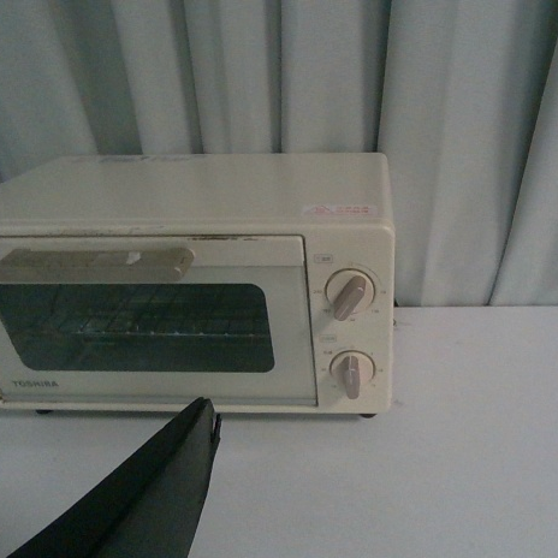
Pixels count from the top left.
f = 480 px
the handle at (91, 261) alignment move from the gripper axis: Left by 18.4 cm, then down by 7.4 cm.
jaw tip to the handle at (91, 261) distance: 29.4 cm.
